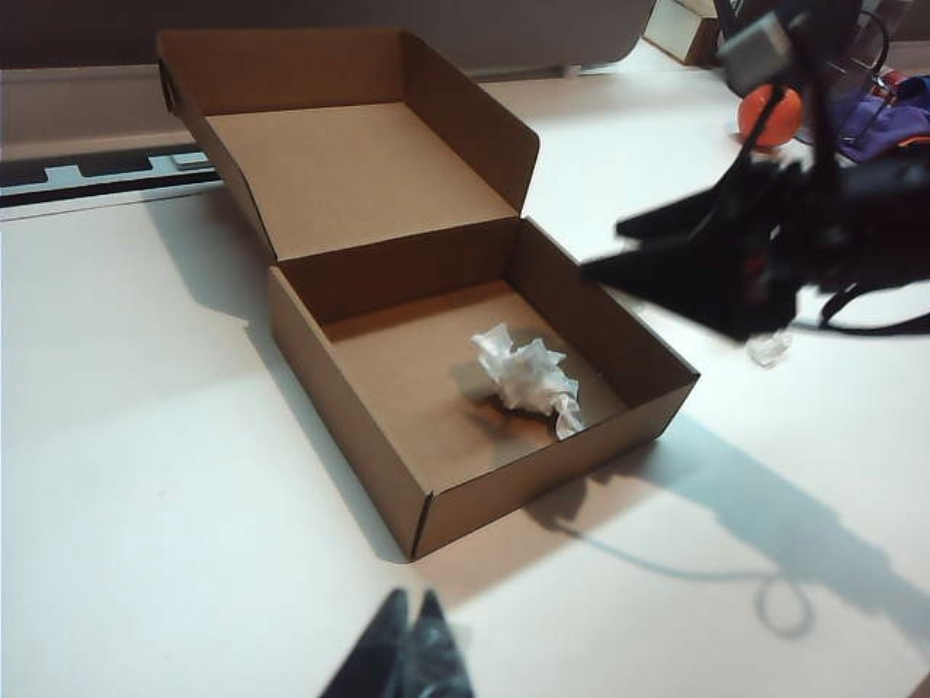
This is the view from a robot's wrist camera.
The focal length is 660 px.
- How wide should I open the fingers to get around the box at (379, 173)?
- ~0.222 m
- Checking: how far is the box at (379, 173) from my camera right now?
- ~0.503 m
